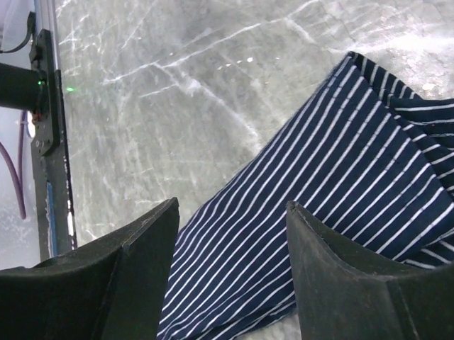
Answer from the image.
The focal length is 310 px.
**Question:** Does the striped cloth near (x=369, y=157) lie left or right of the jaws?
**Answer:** right

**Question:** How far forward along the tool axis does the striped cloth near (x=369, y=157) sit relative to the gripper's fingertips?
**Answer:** about 16 mm

